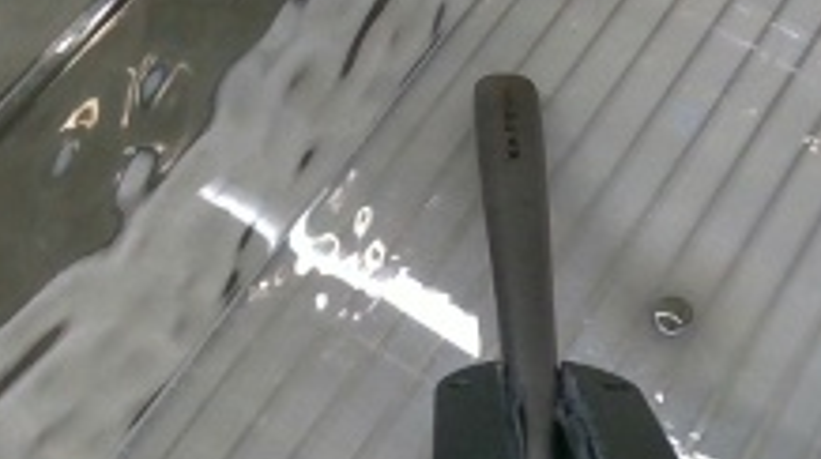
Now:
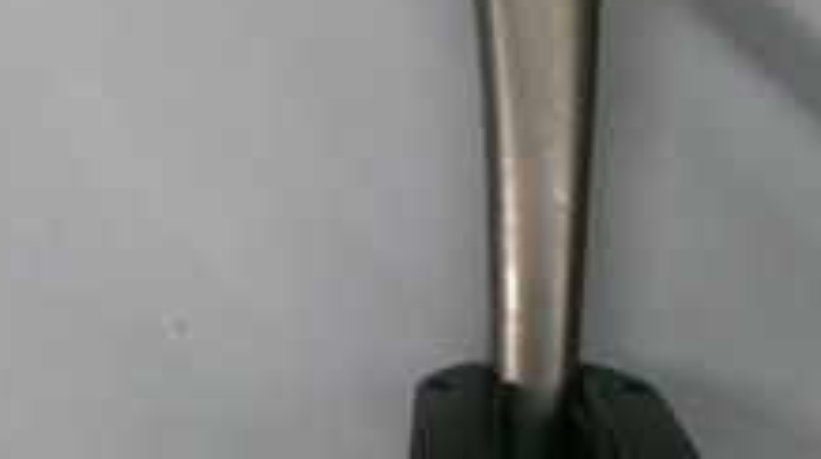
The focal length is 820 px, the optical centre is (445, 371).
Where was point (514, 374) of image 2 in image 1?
moved
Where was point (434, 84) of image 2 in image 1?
out of view
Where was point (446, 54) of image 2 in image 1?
out of view
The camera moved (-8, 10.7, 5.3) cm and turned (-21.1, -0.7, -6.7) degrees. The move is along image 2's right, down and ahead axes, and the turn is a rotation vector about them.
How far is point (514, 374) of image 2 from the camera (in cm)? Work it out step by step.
Match in image 1: it moved, so can't triangulate
Depth: about 9.0 cm
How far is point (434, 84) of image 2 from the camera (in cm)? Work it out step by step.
Match in image 1: out of view, so can't triangulate
Depth: about 10.8 cm
